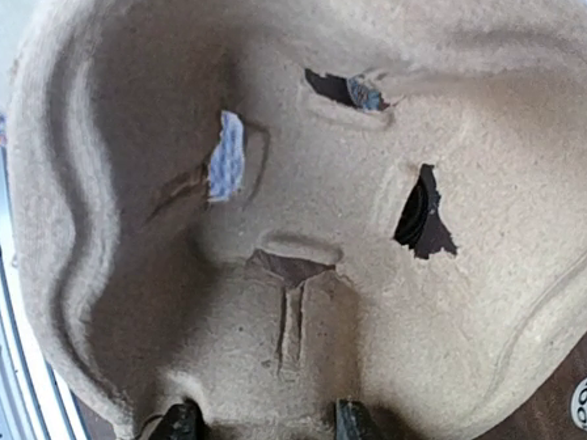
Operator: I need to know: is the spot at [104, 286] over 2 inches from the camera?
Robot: yes
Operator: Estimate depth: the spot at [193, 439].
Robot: 8.5 centimeters
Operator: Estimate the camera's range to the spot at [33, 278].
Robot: 6.4 centimeters
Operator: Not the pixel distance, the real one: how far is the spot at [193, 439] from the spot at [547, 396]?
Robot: 44.9 centimeters
